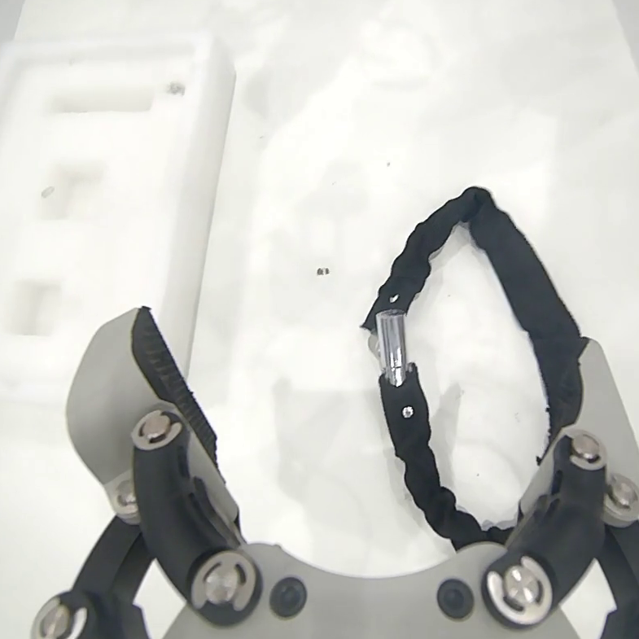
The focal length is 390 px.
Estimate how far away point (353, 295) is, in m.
0.294
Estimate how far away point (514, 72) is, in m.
0.333
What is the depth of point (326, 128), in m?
0.328
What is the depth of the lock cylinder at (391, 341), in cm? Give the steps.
True span ≈ 5.0 cm
Endpoints: (389, 309), (394, 386)
Span in pixels = √((394 − 389)² + (386 − 309)²) = 77 px
Distance = focal length × true span ÷ span in pixels = 390 × 5.0 ÷ 77 = 25.3 cm
